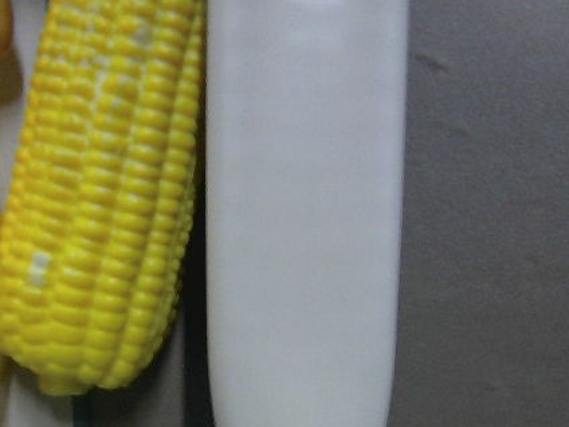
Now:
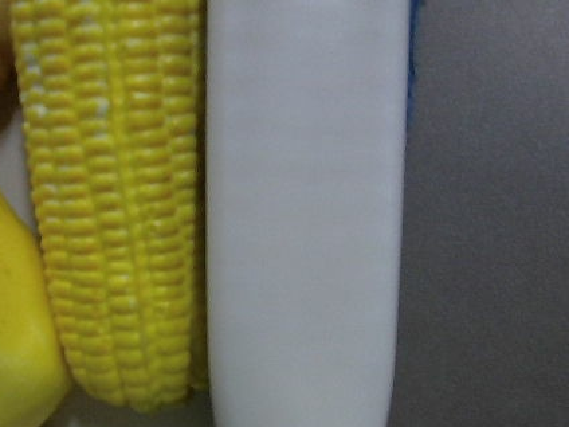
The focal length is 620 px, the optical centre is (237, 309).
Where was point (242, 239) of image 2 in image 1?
moved
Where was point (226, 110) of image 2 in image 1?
moved
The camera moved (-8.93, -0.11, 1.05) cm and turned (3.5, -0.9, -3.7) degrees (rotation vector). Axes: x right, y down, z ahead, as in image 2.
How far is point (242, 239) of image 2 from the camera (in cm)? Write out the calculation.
In image 1: it moved, so can't triangulate
Depth: about 11.6 cm
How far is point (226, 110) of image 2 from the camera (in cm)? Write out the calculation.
In image 1: it moved, so can't triangulate
Depth: about 11.5 cm
